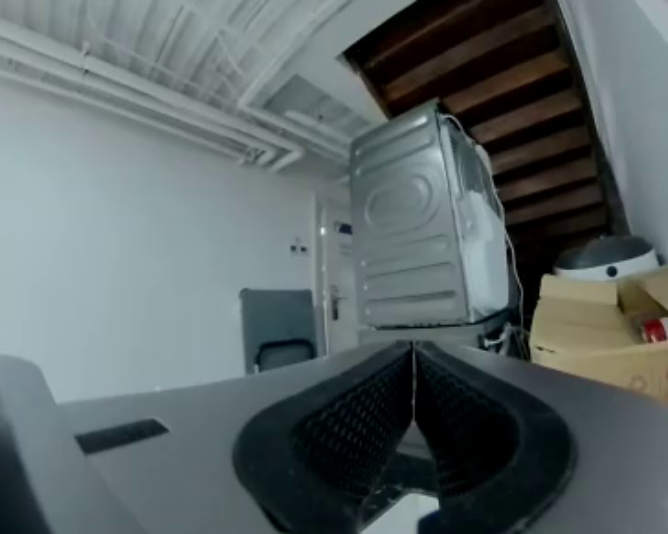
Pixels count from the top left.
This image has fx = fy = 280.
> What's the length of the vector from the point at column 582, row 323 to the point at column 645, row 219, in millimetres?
Approx. 1320 mm.
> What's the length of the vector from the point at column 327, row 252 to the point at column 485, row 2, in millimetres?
Approx. 2441 mm.
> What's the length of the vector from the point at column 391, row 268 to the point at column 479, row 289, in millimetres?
Approx. 329 mm.
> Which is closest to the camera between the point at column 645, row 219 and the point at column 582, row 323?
The point at column 582, row 323.
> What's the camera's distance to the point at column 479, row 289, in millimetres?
Approx. 795 mm.
